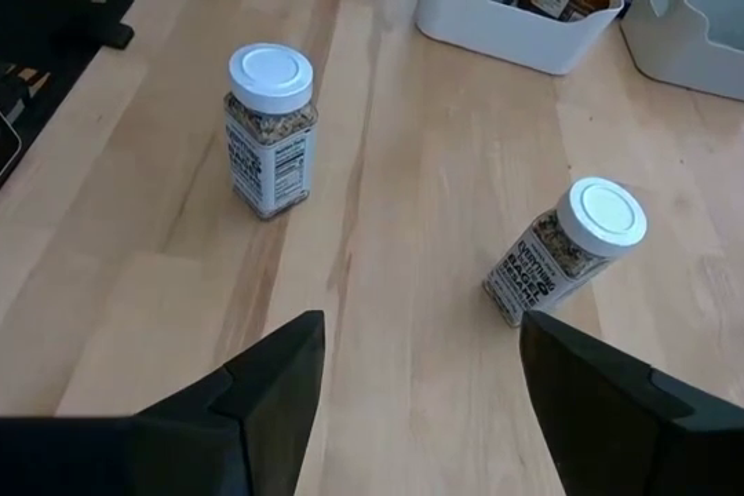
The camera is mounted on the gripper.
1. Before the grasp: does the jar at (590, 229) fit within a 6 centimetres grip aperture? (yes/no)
Yes.
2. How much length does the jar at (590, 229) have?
~11.0 centimetres.
